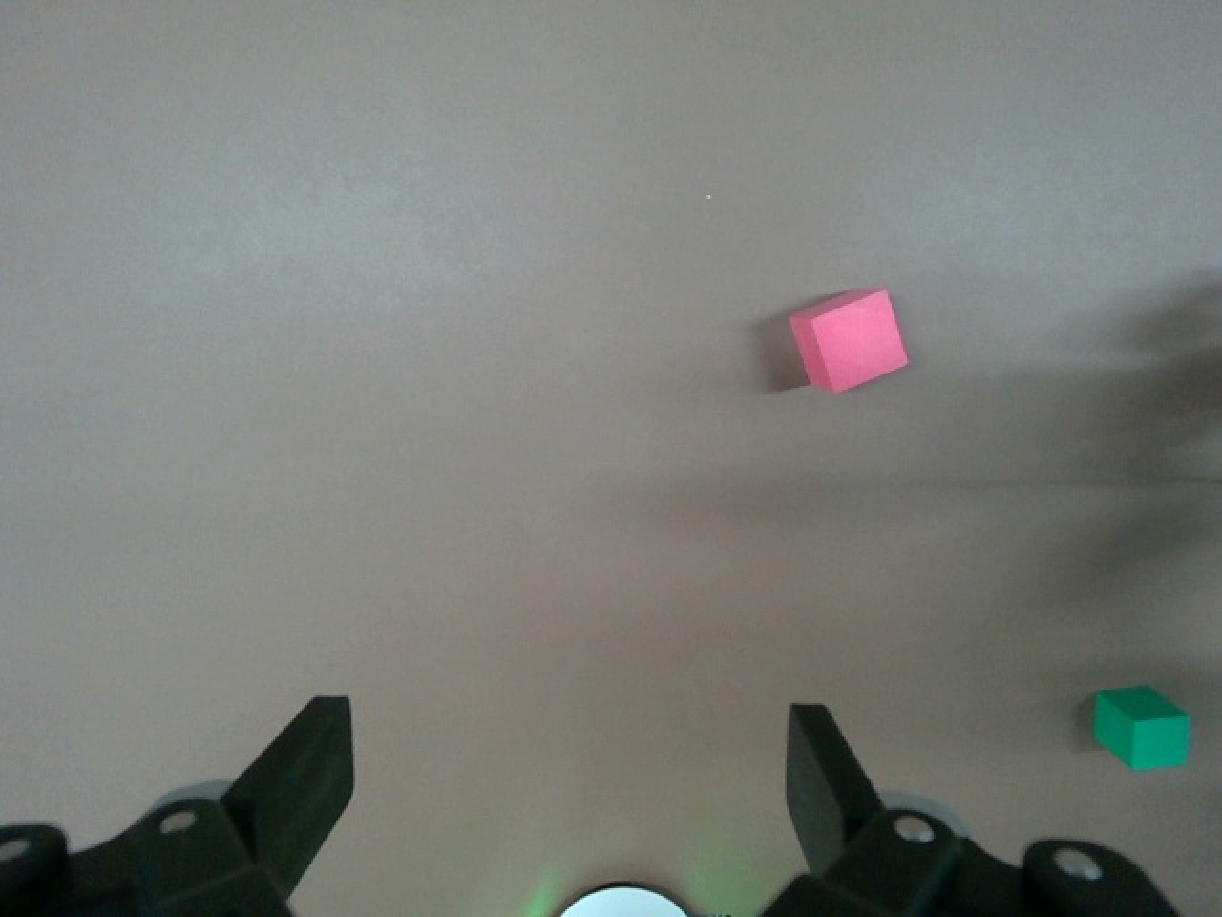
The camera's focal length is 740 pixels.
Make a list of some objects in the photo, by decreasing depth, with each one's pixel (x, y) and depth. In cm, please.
1. green cube: [1140, 726], 63.9 cm
2. pink cube: [850, 339], 54.5 cm

